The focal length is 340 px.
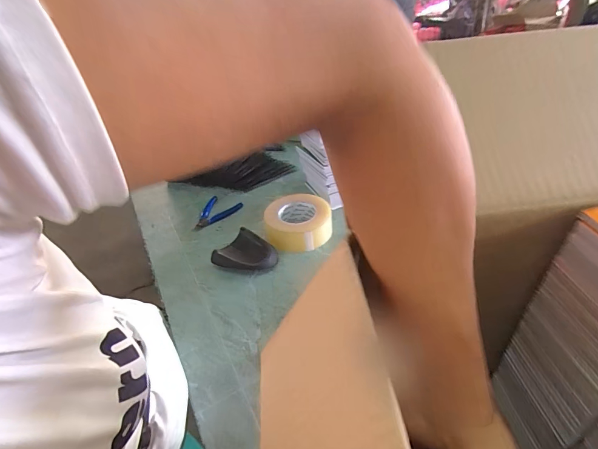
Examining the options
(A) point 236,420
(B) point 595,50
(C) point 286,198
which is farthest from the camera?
(C) point 286,198

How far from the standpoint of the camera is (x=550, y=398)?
0.280 meters

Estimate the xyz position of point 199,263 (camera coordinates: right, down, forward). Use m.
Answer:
(-0.196, 0.077, 0.669)

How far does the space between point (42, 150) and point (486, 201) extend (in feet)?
0.798

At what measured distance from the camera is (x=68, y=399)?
0.183m

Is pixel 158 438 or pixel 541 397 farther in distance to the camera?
pixel 158 438

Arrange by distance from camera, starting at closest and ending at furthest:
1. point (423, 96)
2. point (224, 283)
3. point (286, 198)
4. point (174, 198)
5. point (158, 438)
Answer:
point (423, 96)
point (158, 438)
point (224, 283)
point (286, 198)
point (174, 198)

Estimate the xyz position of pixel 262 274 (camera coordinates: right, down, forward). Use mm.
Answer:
(-68, 93, 631)

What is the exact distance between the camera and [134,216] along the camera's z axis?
0.826 metres

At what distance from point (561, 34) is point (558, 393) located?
0.944 feet

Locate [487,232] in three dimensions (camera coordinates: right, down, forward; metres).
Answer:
(0.136, 0.005, 0.246)

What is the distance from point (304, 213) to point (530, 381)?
495mm

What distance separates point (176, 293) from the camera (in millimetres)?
610

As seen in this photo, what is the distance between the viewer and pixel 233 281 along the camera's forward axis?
0.617m

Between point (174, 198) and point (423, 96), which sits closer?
point (423, 96)

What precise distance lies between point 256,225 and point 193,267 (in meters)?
0.162

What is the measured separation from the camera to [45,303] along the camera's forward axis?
0.544 feet

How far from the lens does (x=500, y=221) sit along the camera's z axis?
0.784ft

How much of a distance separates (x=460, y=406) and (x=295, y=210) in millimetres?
560

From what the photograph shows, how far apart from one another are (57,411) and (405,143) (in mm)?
224

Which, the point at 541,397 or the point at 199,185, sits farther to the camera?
the point at 199,185

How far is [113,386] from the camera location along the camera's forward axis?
0.679 ft

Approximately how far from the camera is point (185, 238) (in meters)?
0.741
